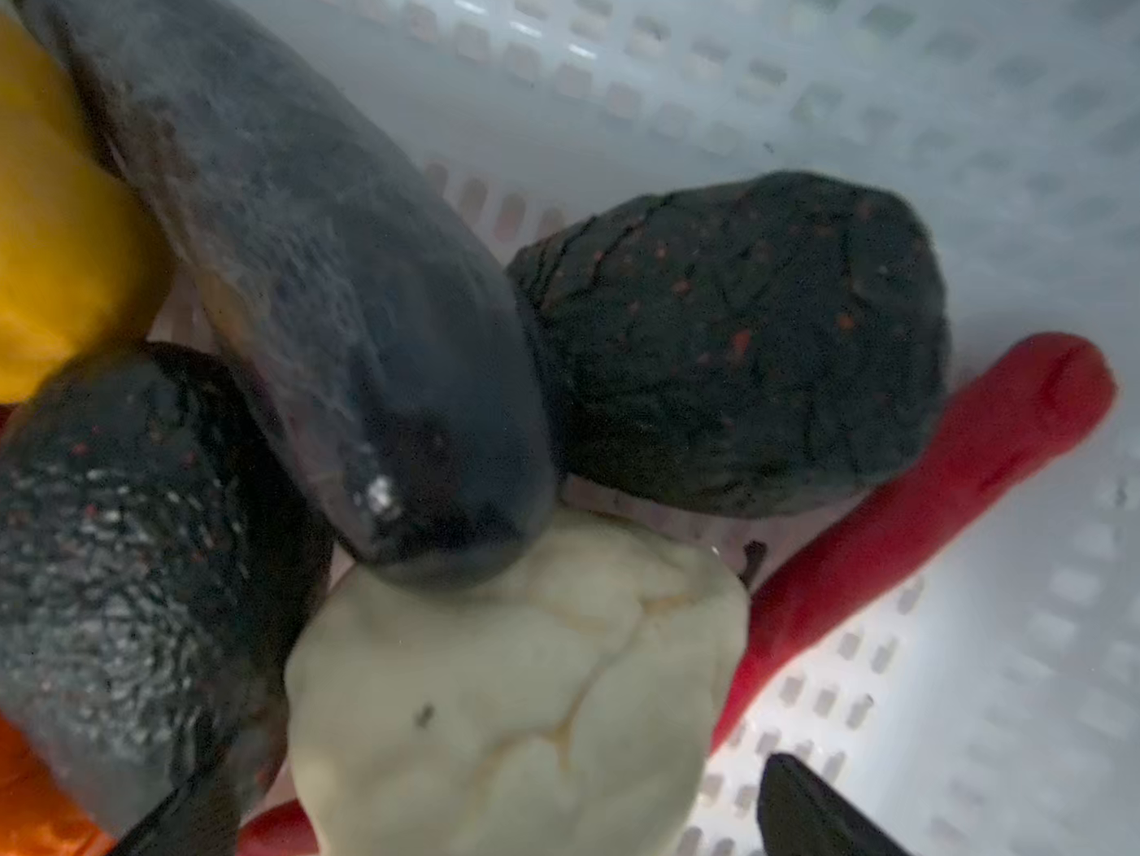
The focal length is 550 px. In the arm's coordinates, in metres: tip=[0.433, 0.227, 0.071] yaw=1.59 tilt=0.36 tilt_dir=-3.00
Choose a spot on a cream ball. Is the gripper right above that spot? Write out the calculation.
Cream ball: pixel (506, 725)
Spot straight below the gripper: (483, 789)
Gap right in the image: about 0.004 m
Gap up in the image: about 0.019 m
Image right, in the arm's axes = (cos(yaw), sin(yaw)) = (cos(1.59), sin(1.59)) = (-0.019, 1.000)
Image up, in the arm's axes = (-sin(yaw), cos(yaw)) = (-1.000, -0.019)
Move = gap right * image right + gap up * image up = 0.004 * (-0.019, 1.000) + 0.019 * (-1.000, -0.019) = (-0.019, 0.004) m
New position = tip + move = (0.433, 0.227) + (-0.019, 0.004) = (0.414, 0.231) m
Length of the move = sqrt((-0.019)^2 + 0.004^2) = 0.019 m
Lined up (within 0.02 m)? 0.019 < 0.02, so yes
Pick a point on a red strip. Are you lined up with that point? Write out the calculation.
Red strip: pixel (920, 505)
Spot straight below the gripper: (483, 789)
Gap right in the image: about 0.095 m
Gap up in the image: about 0.040 m
Image right, in the arm's axes = (cos(yaw), sin(yaw)) = (cos(1.59), sin(1.59)) = (-0.019, 1.000)
Image up, in the arm's axes = (-sin(yaw), cos(yaw)) = (-1.000, -0.019)
Move = gap right * image right + gap up * image up = 0.095 * (-0.019, 1.000) + 0.040 * (-1.000, -0.019) = (-0.042, 0.094) m
New position = tip + move = (0.433, 0.227) + (-0.042, 0.094) = (0.391, 0.321) m
Length of the move = sqrt((-0.042)^2 + 0.094^2) = 0.103 m
Lined up (within 0.02 m)? 0.103 >= 0.02, so no
